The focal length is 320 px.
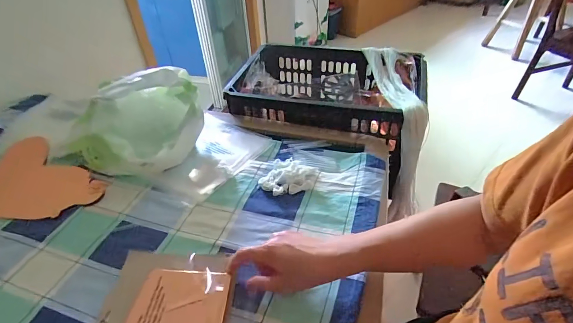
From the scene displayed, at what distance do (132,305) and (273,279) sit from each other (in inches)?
7.10

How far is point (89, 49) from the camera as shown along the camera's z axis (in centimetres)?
135.1

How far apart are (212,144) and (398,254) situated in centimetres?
42.2

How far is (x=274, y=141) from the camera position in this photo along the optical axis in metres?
0.66

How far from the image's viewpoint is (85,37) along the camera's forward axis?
1316 millimetres

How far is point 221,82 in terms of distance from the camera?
7.887 ft

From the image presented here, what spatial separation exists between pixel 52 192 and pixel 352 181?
637 millimetres

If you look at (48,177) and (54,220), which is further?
(48,177)

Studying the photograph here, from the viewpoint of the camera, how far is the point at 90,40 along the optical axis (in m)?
1.33

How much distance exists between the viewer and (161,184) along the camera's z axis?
572 mm

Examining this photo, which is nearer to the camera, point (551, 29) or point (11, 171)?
point (11, 171)

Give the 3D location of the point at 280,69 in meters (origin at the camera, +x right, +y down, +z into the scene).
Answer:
(-0.017, -0.269, 0.954)

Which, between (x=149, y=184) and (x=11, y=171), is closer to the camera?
(x=149, y=184)

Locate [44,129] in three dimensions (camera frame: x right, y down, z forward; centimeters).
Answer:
(-50.7, -6.7, 67.9)

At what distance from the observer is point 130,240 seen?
0.48 m

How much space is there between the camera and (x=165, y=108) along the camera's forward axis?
663mm

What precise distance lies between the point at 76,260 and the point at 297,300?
0.32 m

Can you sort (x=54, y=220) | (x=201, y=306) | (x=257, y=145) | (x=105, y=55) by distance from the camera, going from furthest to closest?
1. (x=105, y=55)
2. (x=257, y=145)
3. (x=54, y=220)
4. (x=201, y=306)

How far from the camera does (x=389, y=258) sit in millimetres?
384

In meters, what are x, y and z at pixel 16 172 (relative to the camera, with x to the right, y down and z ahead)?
(-0.568, 0.022, 0.683)

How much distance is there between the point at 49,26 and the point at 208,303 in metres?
1.35

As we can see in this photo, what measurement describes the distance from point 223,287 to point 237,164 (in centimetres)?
24.9

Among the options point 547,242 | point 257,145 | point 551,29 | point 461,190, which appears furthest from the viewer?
point 551,29
